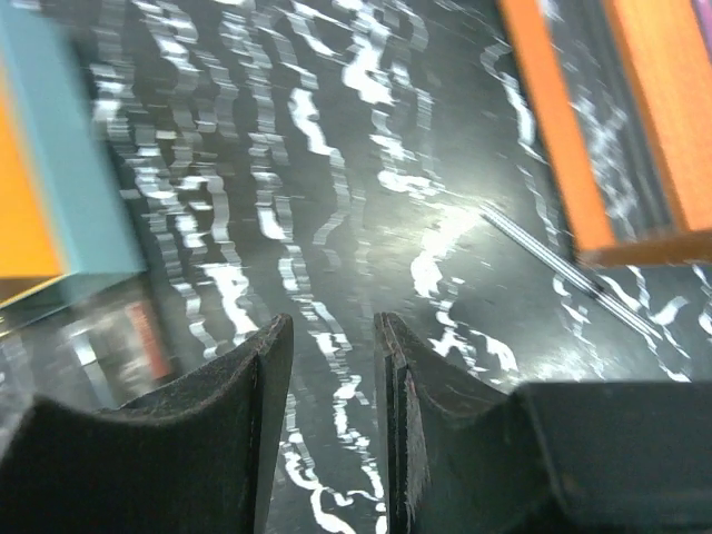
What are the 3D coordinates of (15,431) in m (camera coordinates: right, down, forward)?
(-0.025, 0.012, 0.032)

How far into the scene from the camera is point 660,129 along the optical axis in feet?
0.453

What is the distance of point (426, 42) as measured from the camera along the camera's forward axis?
0.309m

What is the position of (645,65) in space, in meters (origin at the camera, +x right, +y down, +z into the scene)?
(0.093, -0.066, 0.139)

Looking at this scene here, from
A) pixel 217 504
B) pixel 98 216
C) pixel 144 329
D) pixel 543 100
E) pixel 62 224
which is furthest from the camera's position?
pixel 144 329

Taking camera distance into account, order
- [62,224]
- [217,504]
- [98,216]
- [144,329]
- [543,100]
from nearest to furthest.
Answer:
1. [217,504]
2. [543,100]
3. [62,224]
4. [98,216]
5. [144,329]

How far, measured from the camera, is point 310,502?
1.107 feet

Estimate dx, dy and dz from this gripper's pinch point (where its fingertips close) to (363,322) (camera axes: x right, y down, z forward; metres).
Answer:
(0.013, 0.021, 0.176)

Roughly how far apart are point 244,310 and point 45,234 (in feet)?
0.472

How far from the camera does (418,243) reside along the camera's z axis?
1.029 ft

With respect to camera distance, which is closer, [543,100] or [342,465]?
[543,100]

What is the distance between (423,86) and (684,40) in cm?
19.3

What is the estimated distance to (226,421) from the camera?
7.3 centimetres

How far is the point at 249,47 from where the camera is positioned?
34.1 centimetres

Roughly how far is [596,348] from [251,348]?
0.262 meters

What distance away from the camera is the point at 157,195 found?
0.363 metres

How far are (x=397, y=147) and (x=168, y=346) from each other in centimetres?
24.6

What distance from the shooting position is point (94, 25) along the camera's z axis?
37.4cm

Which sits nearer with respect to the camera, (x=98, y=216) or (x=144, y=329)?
(x=98, y=216)

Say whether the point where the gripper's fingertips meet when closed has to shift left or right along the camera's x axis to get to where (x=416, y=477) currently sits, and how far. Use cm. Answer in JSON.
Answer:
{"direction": "right", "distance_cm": 1.9}

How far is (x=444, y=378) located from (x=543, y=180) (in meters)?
0.248

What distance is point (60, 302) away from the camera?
0.373 m

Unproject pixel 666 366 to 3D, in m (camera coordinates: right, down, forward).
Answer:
(0.200, 0.061, 0.279)

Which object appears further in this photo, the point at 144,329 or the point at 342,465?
the point at 144,329

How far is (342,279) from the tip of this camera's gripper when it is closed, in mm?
179

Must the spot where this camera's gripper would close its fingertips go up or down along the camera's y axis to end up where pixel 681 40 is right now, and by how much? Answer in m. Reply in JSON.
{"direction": "up", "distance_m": 0.089}

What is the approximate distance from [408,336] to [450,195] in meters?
0.212
